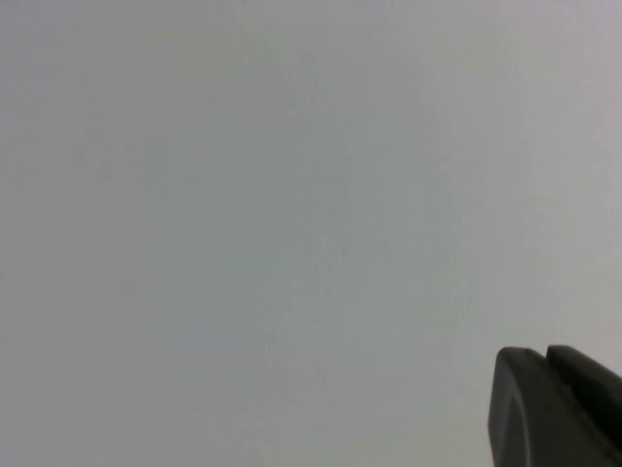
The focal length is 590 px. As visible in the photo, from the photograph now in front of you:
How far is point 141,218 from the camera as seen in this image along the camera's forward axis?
40.9 centimetres

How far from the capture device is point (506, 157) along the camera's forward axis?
0.390 metres

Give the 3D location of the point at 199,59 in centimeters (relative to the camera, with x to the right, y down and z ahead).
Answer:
(-7.2, -12.1, 39.2)

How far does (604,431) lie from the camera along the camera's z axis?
3.29 inches

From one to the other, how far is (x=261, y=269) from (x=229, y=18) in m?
0.169

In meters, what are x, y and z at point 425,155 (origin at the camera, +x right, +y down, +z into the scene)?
(0.078, -0.058, 0.392)

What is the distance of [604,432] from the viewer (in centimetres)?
8.3

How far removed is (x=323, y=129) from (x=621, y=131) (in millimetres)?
194

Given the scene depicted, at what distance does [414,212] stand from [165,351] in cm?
20.0

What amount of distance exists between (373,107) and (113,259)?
0.208m

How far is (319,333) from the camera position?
0.411 metres

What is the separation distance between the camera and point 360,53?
387 mm

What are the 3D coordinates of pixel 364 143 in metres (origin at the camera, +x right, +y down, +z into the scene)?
(0.038, -0.066, 0.393)

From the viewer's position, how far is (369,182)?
1.299 ft

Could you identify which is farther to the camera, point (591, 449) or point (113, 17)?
point (113, 17)

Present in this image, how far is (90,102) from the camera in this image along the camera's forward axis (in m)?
0.399

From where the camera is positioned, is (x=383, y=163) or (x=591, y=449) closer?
(x=591, y=449)

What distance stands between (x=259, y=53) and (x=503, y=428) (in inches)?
13.06

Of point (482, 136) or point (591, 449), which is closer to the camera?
point (591, 449)

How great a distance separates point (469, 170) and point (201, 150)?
0.593ft

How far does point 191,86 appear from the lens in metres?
0.394
